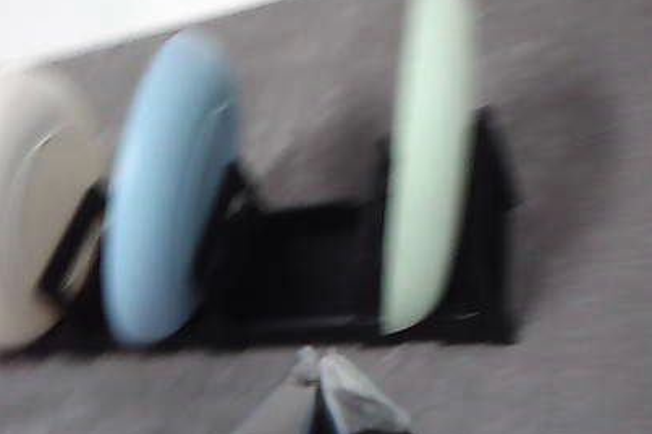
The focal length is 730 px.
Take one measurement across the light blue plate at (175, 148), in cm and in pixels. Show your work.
Physical size ≈ 18.6 cm
Edge pixels: (127, 344), (206, 35)
Size in the image = √((206 − 127)² + (344 − 35)²) = 319 px
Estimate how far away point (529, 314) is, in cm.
41.9
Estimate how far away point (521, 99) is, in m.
0.541
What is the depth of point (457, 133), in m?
0.317
